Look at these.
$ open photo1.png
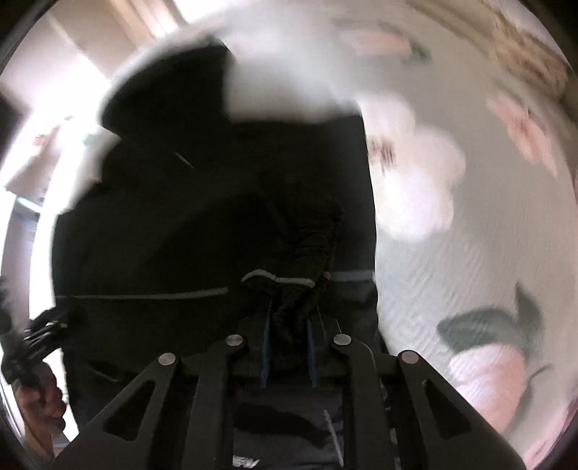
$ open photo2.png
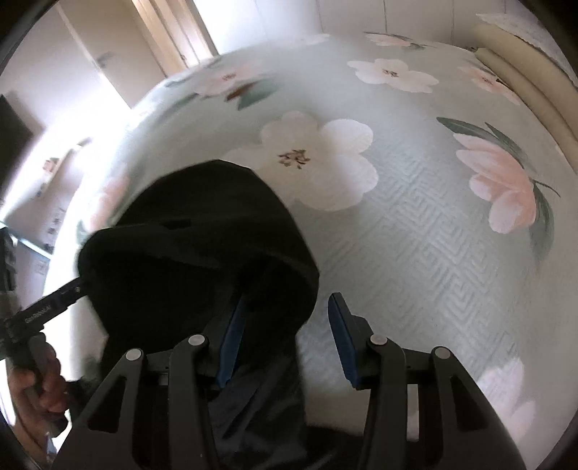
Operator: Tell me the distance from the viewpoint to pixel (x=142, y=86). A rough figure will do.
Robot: Roughly 1.31 meters
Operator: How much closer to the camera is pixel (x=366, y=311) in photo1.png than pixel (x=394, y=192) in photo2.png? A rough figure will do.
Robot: 0.06 meters
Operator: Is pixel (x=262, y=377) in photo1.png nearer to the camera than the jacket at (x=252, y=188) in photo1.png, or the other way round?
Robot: Pixel (x=262, y=377) in photo1.png
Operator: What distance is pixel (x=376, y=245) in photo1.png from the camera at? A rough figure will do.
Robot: Roughly 0.17 meters
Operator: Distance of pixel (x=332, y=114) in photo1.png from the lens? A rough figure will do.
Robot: Roughly 0.21 meters
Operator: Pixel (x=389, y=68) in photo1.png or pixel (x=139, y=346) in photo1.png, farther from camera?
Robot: Pixel (x=389, y=68) in photo1.png
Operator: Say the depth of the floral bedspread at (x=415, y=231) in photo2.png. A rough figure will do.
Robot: Roughly 0.18 meters
